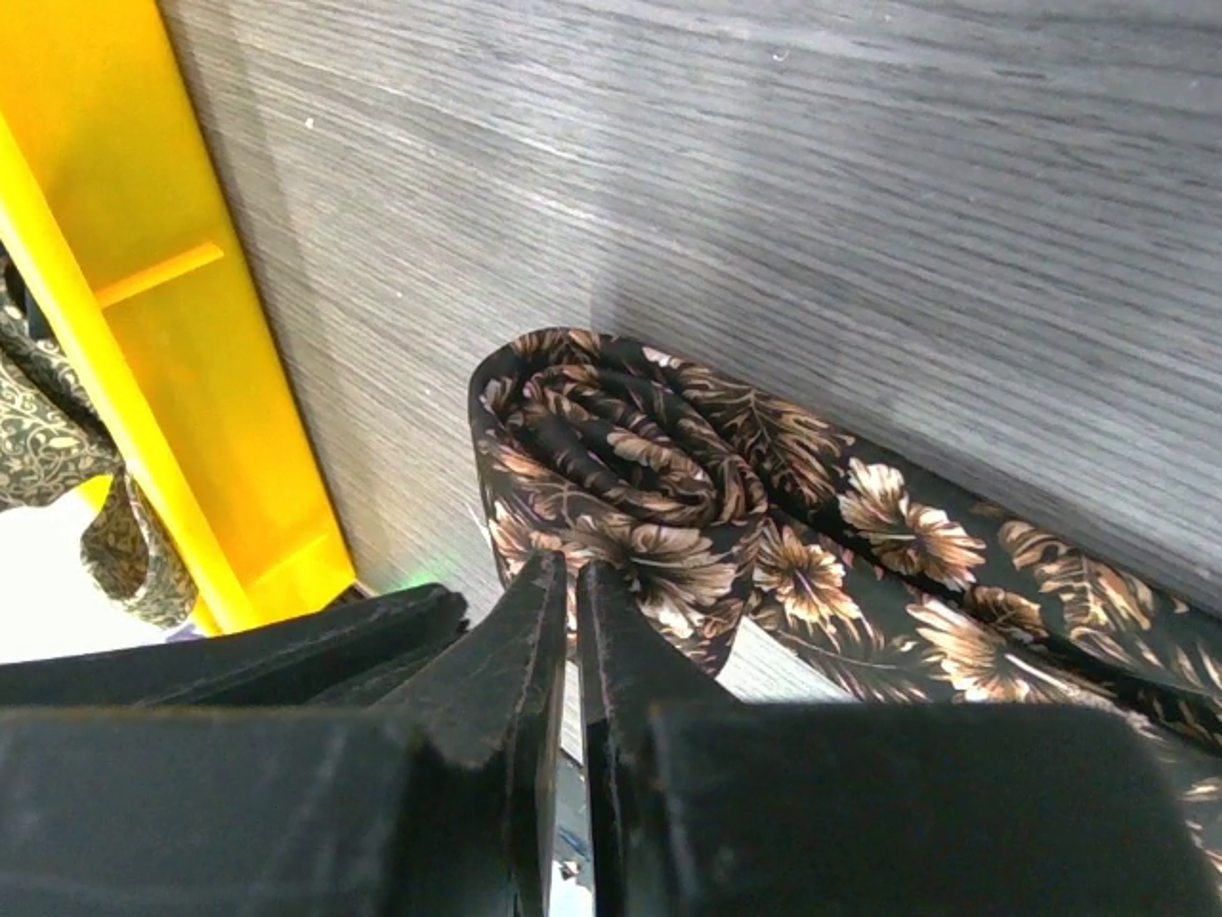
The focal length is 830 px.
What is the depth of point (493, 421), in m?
0.147
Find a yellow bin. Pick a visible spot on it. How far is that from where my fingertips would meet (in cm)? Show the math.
Where the fingertips would meet: pixel (568, 569), depth ≈ 14.9 cm
Yellow bin: pixel (46, 75), depth ≈ 19.8 cm
Forward = object depth - fingertip depth = 19.8 - 14.9 = 4.9 cm
Right of the fingertips ≈ -12.8 cm
Down from the fingertips ≈ -11.3 cm
Total distance = √(forward² + right² + down²) = √(4.9² + (-12.8)² + (-11.3)²) = 17.8 cm
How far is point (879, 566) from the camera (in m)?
0.143
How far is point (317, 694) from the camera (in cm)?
13.1
